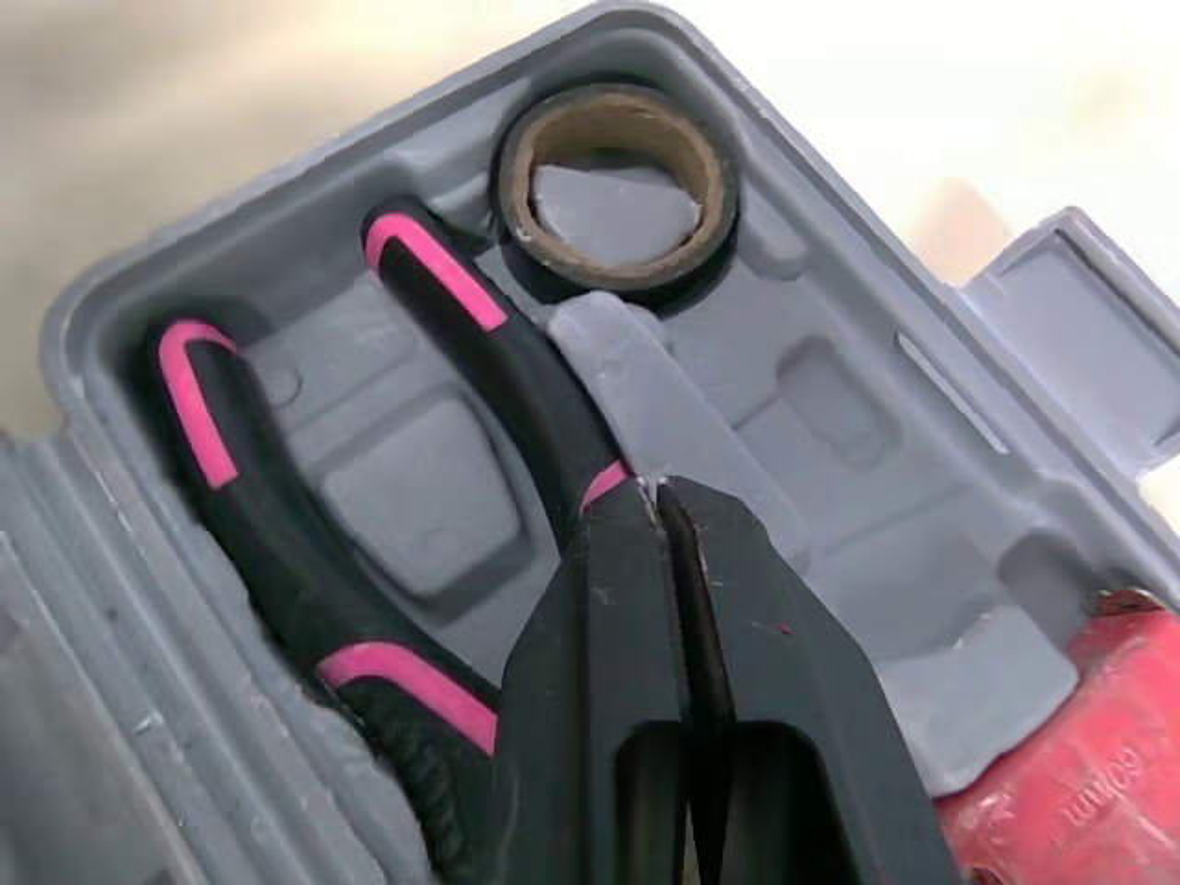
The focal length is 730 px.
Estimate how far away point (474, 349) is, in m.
0.11
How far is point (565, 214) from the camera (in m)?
0.12
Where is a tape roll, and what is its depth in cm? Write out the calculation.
Location: (618, 275)
Edge pixels: (533, 111), (692, 270)
Size in the image = √((692 - 533)² + (270 - 111)²) = 225 px
Actual size ≈ 3.8 cm
Distance from the camera = focal length × actual size / size in the image = 730 × 3.8 / 225 = 12.3 cm
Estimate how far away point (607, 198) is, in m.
0.13
